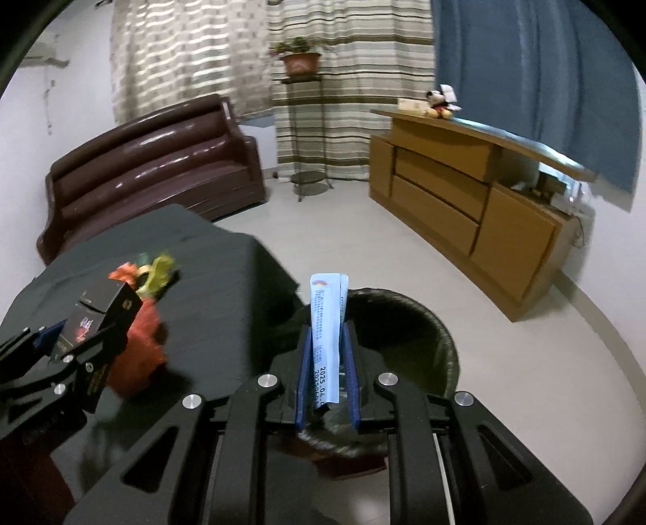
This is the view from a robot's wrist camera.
> Taking depth into account, what's the distance between the surface at (x=301, y=219) and the surface at (x=333, y=290)?
around 152 cm
> What is the depth value of the surface at (x=301, y=219)?
around 160 cm
> dist the surface at (x=168, y=150) to the surface at (x=497, y=148)?
around 225 cm
> how far away is the surface at (x=209, y=183) from the camera in this shot
around 151 cm
> Quick one: depth of the surface at (x=485, y=391)?
around 64 cm
> From this vantage point, how far off is the surface at (x=333, y=290)?
around 13 cm
> Quick one: depth of the surface at (x=330, y=116)?
around 174 cm
